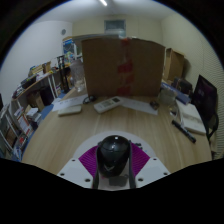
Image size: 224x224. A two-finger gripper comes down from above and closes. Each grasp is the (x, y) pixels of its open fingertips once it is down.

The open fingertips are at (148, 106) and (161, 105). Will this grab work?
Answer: Yes

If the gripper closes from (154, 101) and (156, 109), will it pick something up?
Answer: No

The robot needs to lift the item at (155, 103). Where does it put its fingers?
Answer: [[147, 106], [161, 104]]

